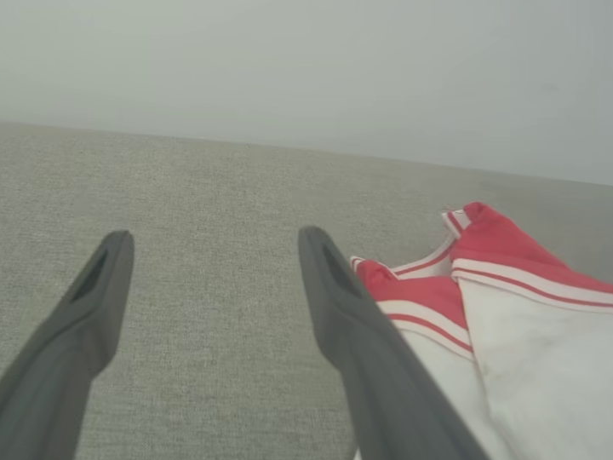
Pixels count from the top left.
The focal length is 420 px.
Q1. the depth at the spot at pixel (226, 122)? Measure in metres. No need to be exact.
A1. 0.61 m.

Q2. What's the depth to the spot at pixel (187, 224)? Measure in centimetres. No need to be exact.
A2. 30 cm.

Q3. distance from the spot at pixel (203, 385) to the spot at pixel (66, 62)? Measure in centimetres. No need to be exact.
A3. 51 cm.

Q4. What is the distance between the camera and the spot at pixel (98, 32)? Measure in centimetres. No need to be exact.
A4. 50 cm.

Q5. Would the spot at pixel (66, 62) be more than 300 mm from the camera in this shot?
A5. Yes.

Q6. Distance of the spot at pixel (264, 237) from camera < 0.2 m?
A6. No.

